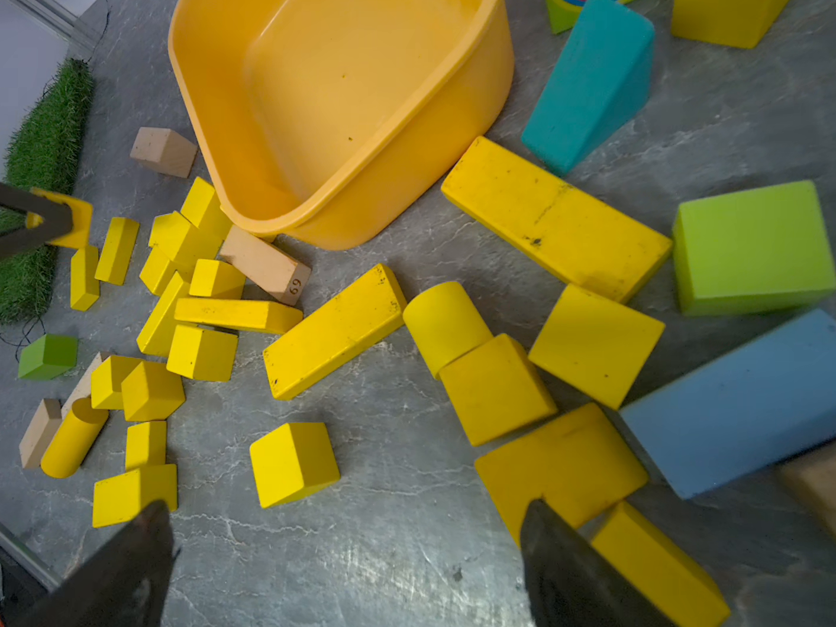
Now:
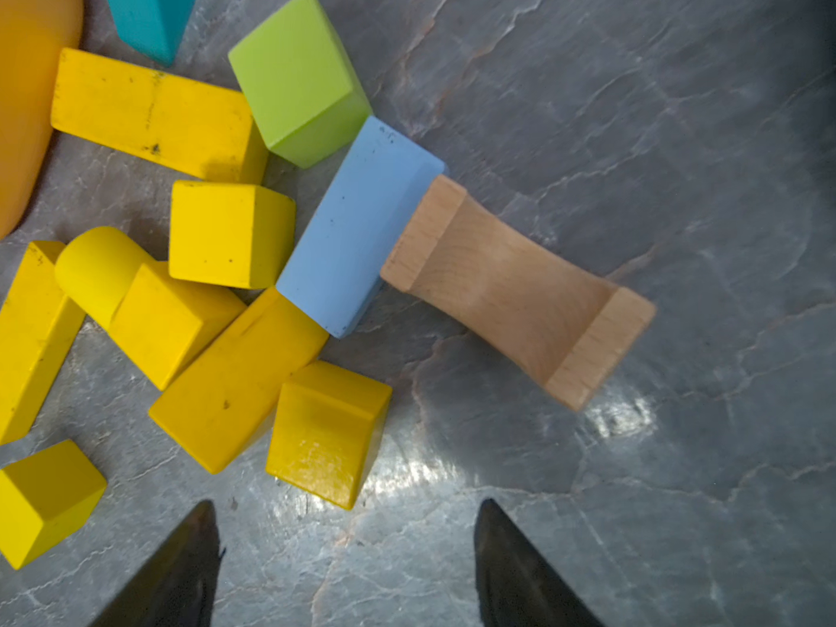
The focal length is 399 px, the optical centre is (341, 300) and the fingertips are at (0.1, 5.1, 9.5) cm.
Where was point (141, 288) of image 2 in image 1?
[490, 353]
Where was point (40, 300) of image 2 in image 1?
[366, 310]
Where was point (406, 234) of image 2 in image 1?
out of view
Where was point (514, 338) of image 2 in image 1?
out of view
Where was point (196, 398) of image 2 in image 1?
[516, 474]
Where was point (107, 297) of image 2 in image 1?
[447, 343]
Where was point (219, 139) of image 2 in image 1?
[612, 260]
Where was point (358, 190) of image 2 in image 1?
[774, 373]
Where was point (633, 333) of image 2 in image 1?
out of view
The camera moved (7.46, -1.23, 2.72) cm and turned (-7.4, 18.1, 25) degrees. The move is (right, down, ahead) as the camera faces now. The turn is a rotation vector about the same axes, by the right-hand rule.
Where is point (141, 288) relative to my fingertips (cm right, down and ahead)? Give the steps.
In image 1: (490, 353)
Lens distortion: small
Without the rotation = (490, 353) rotated by (7.4, -18.1, -25) degrees = (358, 263)
Shift in x = 358 - 141 = 217 px
Pixels from centre = 358 - 341 = 17 px
Depth = (focal length * move right - pixels from centre * move ahead) / shift = (399 * 7.46 - 17 * 2.72) / 217 = (2976.54 - 46.24) / 217 = 2930.3 / 217 = 13.5 cm
Right of the camera = (x - centre x) * depth / focal length = (141 - 341) * 13.5 / 399 = -6.8 cm
Down from the camera = (y - centre y) * depth / focal length = (288 - 300) * 13.5 / 399 = -0.4 cm
Offset = (right, down, depth) - fingertips = (-6.8, -0.4, 13.5) - (0.1, 5.1, 9.5) = (-6.9, -5.5, 4.0) cm
Between the fingers? no
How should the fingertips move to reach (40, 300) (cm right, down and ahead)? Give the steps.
In image 1: (366, 310)
Lens distortion: small
Without the rotation = (366, 310) rotated by (7.4, -18.1, -25) degrees = (232, 275)
Shift in x = 232 - 40 = 192 px
Pixels from centre = 232 - 341 = -109 px
Depth = (focal length * move right - pixels from centre * move ahead) / shift = (399 * 7.46 - (-109) * 2.72) / 192 = (2976.54 - (-296.48)) / 192 = 3273.02 / 192 = 17.0 cm
Right of the camera = (x - centre x) * depth / focal length = (40 - 341) * 17.0 / 399 = -12.8 cm
Down from the camera = (y - centre y) * depth / focal length = (300 - 300) * 17.0 / 399 = 0.0 cm
Offset = (right, down, depth) - fingertips = (-12.8, 0.0, 17.0) - (0.1, 5.1, 9.5) = (-12.9, -5.1, 7.5) cm
Between the fingers? no
